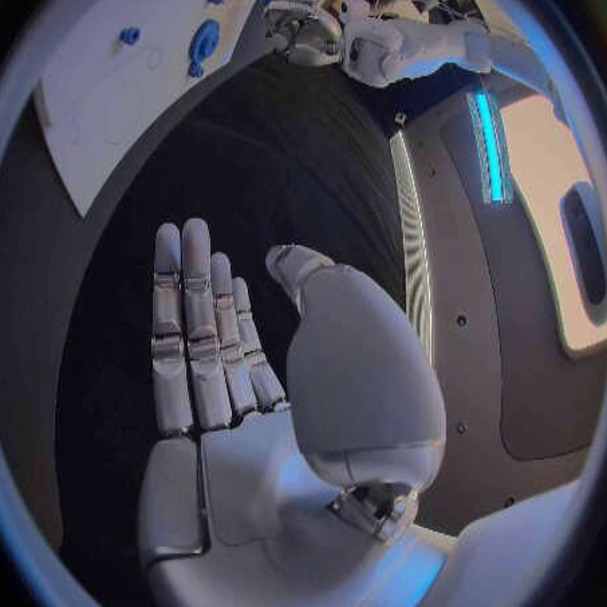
The spot at pixel x=416, y=189 is at a depth of 2.13 m.
The spot at pixel x=428, y=182 is more remote from the camera than the spot at pixel x=449, y=270 by 0.39 m.
Of the spot at pixel x=425, y=148 and the spot at pixel x=433, y=286, nearest the camera position is the spot at pixel x=433, y=286.
In camera coordinates, the spot at pixel x=444, y=342 has a depth of 1.50 m.
The spot at pixel x=401, y=140 is at a depth of 2.46 m.
In the real scene, the spot at pixel x=401, y=140 and the spot at pixel x=449, y=270 are separated by 2.19 m, point to point.
The segment joining the spot at pixel x=428, y=182 and the spot at pixel x=433, y=286 has a length of 1.28 m.
Going straight from the spot at pixel x=444, y=342 to the spot at pixel x=425, y=148 covers 2.44 m.
